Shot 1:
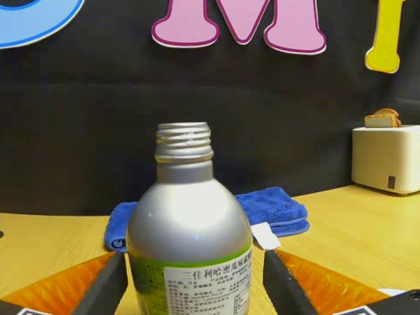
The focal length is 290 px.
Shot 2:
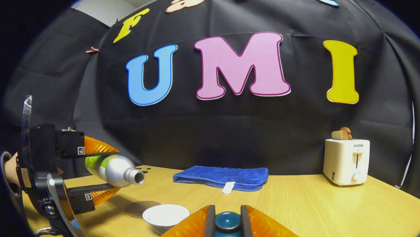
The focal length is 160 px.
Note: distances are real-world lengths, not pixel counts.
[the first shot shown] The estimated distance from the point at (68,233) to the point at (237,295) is 0.353 m.
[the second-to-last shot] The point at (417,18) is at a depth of 0.517 m.
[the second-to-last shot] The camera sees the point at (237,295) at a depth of 0.119 m.
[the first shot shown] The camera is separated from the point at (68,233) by 0.381 m.
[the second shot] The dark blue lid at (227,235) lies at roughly 0.084 m from the camera.
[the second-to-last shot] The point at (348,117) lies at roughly 0.561 m from the camera.
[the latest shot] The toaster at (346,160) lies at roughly 0.281 m from the camera.
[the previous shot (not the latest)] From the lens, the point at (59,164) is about 0.410 m away.
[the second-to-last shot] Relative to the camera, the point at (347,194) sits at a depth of 0.557 m.
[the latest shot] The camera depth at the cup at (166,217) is 0.195 m.
